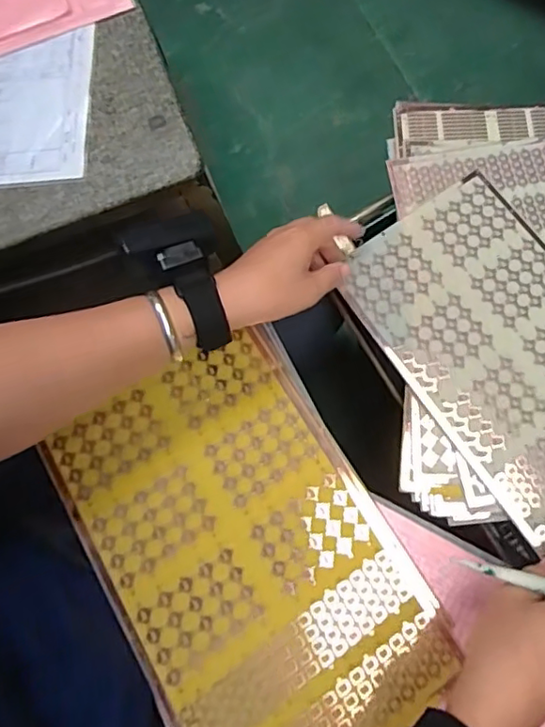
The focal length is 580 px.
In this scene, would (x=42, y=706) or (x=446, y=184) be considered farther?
(x=446, y=184)

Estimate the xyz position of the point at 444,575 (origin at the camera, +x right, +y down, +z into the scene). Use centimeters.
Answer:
(13.1, 15.3, 45.2)

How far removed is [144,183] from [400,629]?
1.350 feet

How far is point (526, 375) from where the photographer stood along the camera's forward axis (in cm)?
48.4

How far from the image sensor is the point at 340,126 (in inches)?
42.34

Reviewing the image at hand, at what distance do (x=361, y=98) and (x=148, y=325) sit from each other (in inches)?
34.64

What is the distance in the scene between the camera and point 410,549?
17.98 inches

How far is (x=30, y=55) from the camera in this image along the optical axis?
21.80 inches

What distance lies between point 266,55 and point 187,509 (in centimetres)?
97.8

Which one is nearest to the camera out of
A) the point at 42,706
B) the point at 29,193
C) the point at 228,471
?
the point at 42,706

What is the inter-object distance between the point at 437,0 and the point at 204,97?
537 millimetres

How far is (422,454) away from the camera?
1.605 feet

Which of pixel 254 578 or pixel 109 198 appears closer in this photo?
pixel 254 578

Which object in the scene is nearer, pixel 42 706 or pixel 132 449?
pixel 42 706

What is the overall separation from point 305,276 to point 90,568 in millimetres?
260

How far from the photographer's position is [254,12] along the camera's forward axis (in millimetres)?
1149

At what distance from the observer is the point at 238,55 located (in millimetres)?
1126

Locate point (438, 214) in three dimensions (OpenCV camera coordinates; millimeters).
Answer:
(155, -139, 511)

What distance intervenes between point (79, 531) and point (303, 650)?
18.3 cm

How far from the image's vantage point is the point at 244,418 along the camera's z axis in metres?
0.487

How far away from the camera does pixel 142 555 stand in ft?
1.524

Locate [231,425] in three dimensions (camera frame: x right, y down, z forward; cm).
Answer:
(-2.9, 4.5, 48.7)

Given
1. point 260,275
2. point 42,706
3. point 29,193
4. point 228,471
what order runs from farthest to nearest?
point 29,193, point 228,471, point 260,275, point 42,706
